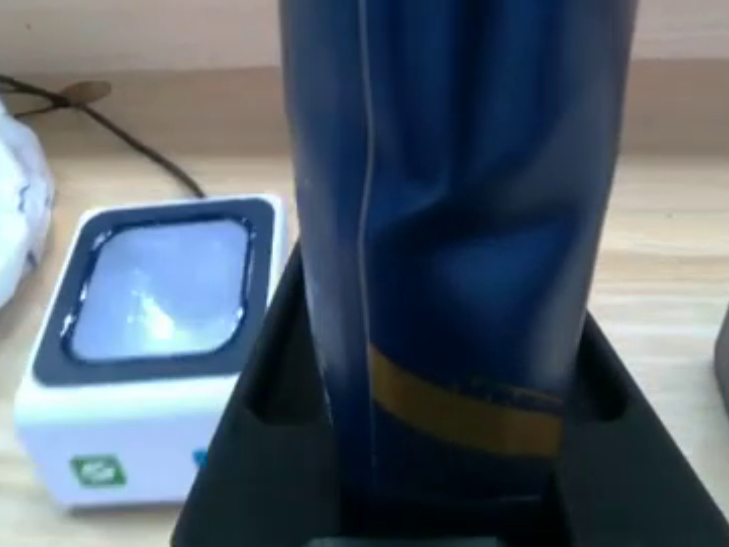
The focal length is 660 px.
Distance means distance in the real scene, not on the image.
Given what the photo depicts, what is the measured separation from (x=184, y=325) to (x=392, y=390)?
0.20m

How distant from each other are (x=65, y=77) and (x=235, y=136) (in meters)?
0.21

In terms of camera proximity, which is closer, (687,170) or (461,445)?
(461,445)

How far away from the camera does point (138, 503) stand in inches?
10.55

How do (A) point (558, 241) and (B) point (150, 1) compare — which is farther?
(B) point (150, 1)

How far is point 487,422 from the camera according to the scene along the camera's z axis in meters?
0.06

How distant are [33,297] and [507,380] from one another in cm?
36.4

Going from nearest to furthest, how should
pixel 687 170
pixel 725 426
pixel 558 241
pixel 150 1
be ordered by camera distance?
pixel 558 241
pixel 725 426
pixel 687 170
pixel 150 1

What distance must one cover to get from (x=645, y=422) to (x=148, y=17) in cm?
55.4

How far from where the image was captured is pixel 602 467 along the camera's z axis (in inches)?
2.92

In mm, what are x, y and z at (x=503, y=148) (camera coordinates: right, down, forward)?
(10, -9, 49)

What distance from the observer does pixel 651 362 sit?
292 millimetres

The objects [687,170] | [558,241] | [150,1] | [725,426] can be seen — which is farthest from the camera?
[150,1]

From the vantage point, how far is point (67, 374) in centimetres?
24.1

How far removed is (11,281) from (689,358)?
0.33 m

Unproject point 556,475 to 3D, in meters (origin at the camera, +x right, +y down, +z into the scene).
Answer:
(0.021, 0.022, 0.073)

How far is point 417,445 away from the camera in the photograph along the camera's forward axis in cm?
6.6

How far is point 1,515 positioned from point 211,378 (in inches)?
4.78

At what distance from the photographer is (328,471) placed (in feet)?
0.24

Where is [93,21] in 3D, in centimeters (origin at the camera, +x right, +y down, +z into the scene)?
(-22.8, -21.3, 54.7)

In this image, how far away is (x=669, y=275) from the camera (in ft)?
1.08

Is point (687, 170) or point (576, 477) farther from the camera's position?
point (687, 170)

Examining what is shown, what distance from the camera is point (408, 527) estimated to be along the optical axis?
7.3 cm
